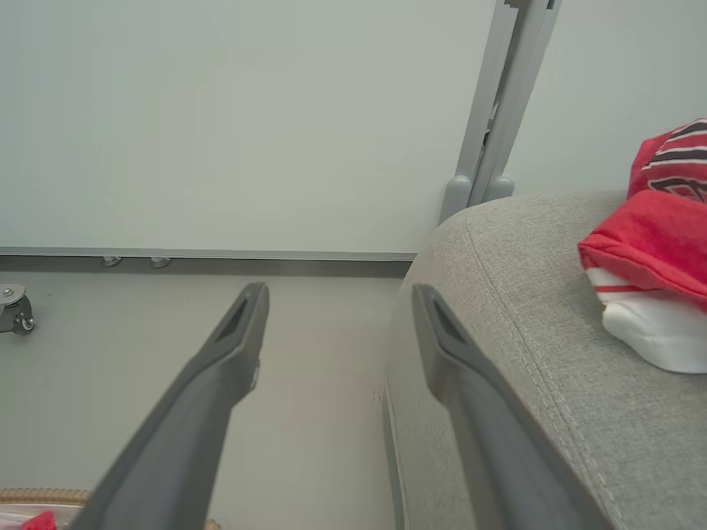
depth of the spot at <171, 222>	0.653 m.
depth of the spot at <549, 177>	0.634 m.
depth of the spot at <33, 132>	0.542 m.
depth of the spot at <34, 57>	0.482 m.
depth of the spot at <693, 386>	0.169 m.
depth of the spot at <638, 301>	0.182 m.
